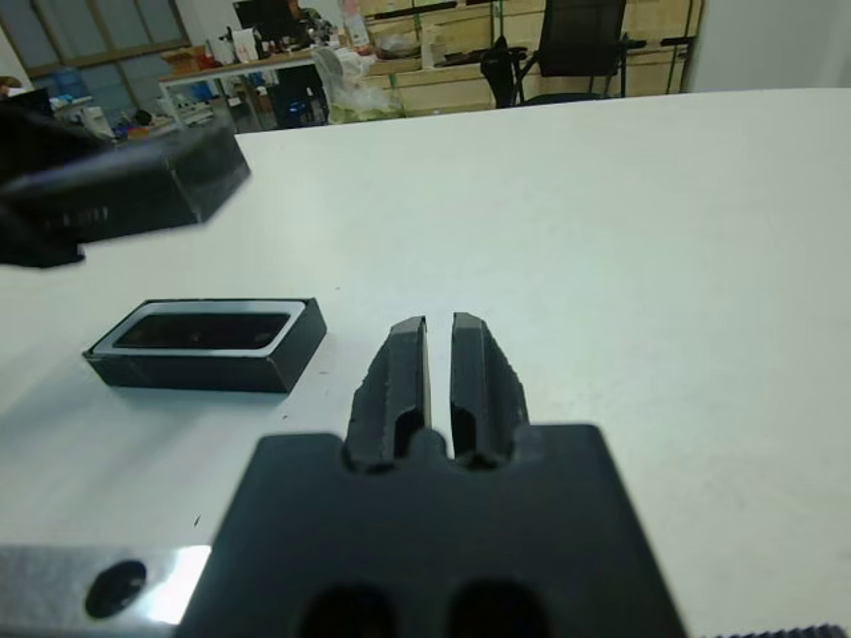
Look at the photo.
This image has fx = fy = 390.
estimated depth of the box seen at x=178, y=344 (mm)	183
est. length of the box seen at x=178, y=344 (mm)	108
